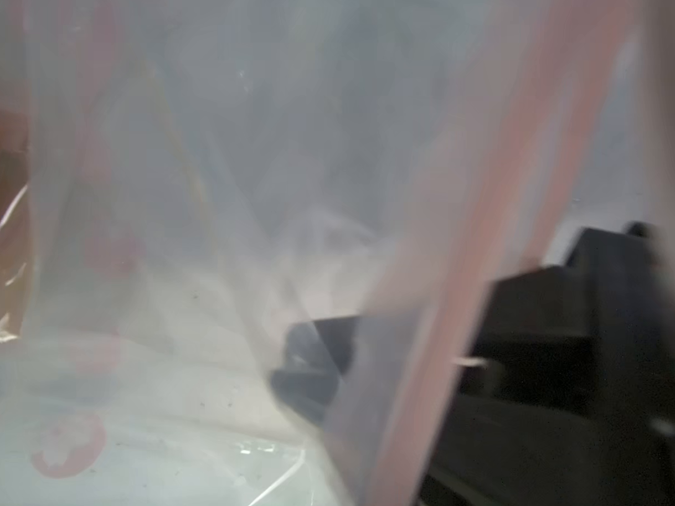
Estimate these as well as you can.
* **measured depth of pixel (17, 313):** 18.5 centimetres.
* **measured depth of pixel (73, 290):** 18.8 centimetres.
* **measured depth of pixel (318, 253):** 20.8 centimetres.
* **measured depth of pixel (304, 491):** 21.6 centimetres.
